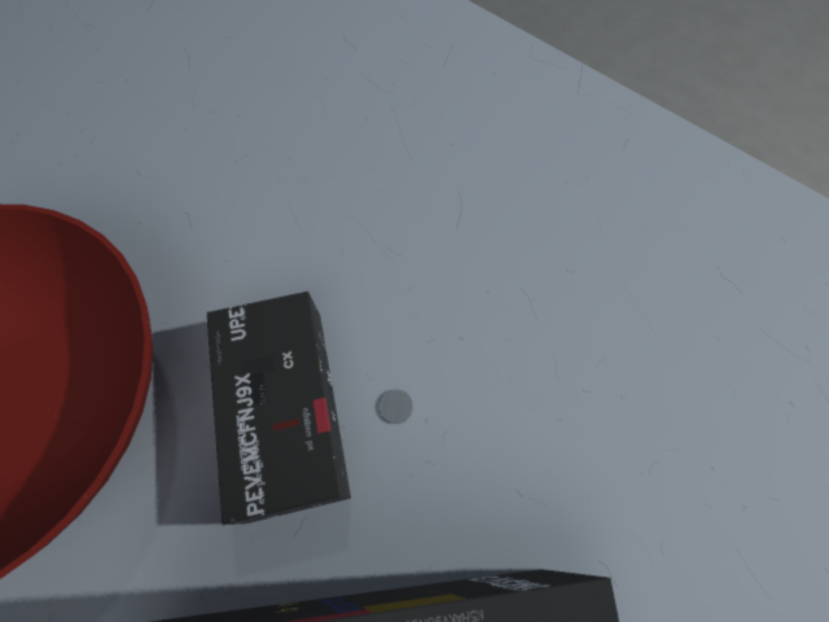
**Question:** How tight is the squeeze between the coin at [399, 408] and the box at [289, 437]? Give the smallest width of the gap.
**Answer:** ~0.9 in

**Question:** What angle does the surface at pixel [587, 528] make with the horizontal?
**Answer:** ~0°

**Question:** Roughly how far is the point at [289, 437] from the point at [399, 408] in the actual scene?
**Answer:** ~2.4 in

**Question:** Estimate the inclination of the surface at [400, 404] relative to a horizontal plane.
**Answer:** ~0°

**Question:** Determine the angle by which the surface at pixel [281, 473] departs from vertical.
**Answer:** ~90°

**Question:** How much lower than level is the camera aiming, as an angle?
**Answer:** ~68°

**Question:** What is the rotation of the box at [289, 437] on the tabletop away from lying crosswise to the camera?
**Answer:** ~77°

